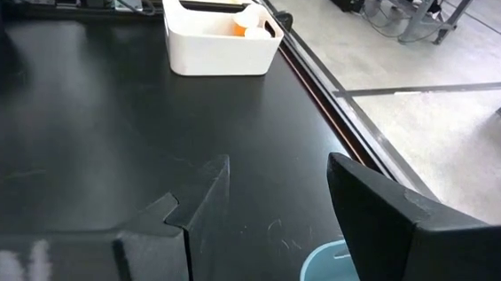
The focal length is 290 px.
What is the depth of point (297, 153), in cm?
41.6
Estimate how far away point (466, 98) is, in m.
2.505
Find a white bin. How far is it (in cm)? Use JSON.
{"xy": [208, 53], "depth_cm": 46.6}
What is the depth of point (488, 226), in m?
0.043
